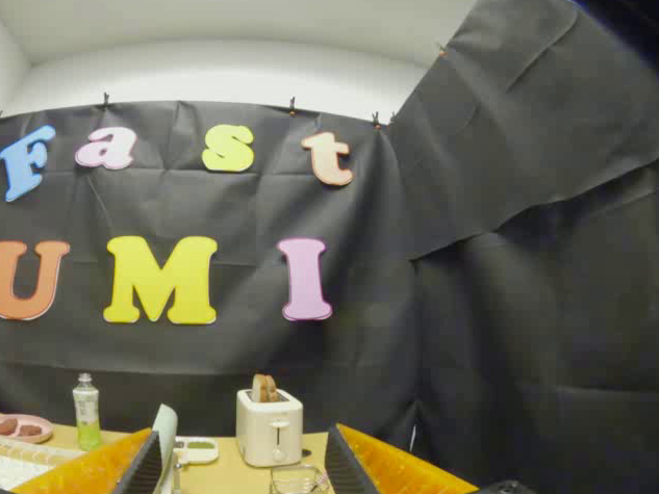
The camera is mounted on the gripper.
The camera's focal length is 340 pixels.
1. Estimate depth: the spot at 108,346. Tell me briefly.
About 30.1 inches from the camera.
2. Estimate depth: the spot at 198,169. Tell me briefly.
About 42.8 inches from the camera.
3. Estimate depth: the spot at 251,187. Tell me briefly.
About 45.0 inches from the camera.
4. Estimate depth: the spot at 325,313. Tell me briefly.
About 42.0 inches from the camera.
5. Estimate depth: the spot at 229,207. Tell me briefly.
About 42.6 inches from the camera.
